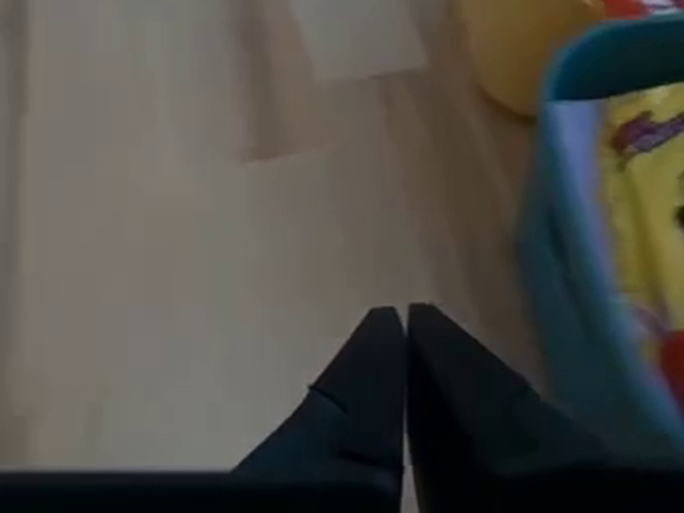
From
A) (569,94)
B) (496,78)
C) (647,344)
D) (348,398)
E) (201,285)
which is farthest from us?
(496,78)

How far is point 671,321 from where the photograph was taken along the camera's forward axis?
0.129m

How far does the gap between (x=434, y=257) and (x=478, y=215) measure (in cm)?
2.0

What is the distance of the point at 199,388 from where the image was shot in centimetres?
16.5

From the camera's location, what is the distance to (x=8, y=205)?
0.618 ft

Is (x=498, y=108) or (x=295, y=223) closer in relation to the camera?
(x=295, y=223)

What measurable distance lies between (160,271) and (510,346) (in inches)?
3.82

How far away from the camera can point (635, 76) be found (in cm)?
15.7

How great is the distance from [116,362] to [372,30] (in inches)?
5.49

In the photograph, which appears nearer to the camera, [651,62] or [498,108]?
[651,62]

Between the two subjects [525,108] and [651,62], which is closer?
[651,62]

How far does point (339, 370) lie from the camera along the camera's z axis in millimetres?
80

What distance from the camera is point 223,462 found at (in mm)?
157

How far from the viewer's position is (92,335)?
0.171 metres

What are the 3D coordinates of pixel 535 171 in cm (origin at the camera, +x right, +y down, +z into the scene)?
(4.7, -2.0, 15.7)

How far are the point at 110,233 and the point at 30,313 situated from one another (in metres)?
0.030

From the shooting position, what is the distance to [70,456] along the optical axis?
0.157m

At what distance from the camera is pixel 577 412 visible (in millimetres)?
155

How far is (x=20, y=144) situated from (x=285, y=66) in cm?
8.9

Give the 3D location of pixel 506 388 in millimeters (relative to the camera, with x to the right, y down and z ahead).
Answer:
(18, 15, 75)

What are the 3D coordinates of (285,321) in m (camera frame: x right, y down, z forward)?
(-0.015, 0.017, 0.174)

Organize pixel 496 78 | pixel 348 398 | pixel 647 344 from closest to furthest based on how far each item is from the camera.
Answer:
pixel 348 398
pixel 647 344
pixel 496 78

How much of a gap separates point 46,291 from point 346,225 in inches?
3.37
